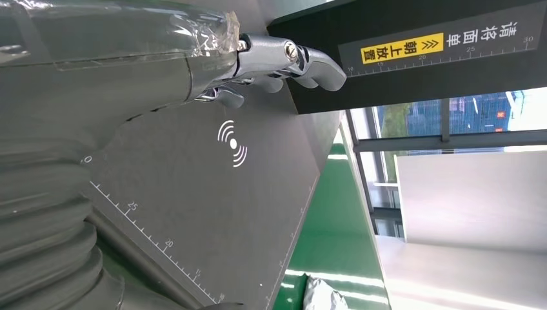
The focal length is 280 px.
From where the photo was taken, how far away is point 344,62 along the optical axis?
15.30 inches

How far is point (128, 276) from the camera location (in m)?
0.229

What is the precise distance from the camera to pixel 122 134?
209 mm

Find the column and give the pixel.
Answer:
(413, 58)

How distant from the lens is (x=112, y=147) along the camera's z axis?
0.664ft
